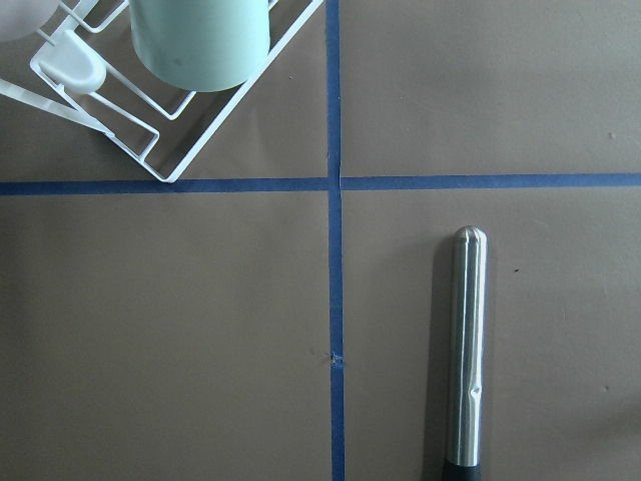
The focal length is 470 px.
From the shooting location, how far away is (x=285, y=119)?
0.342m

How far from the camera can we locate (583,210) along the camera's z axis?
34.6 cm

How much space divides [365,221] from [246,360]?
0.449ft

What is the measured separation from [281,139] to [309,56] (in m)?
0.063

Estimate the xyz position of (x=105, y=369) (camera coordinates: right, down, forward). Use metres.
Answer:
(-0.163, 0.095, 0.352)

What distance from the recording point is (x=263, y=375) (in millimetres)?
353

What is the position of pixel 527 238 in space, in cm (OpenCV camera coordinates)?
(15.4, -0.3, 34.8)

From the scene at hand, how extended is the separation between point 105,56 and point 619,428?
1.560ft

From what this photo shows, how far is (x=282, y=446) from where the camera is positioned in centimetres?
35.6

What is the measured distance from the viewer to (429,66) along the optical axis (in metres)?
0.340

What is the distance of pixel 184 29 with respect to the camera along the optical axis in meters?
0.221

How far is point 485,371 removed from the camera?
354 millimetres

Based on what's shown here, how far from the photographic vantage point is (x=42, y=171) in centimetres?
34.4

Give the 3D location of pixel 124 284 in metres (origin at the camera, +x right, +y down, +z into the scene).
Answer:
(-0.147, 0.031, 0.348)

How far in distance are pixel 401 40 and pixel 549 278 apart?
0.207 metres

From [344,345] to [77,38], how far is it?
0.840 feet

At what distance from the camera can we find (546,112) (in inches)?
13.46

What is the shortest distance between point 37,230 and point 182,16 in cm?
21.8
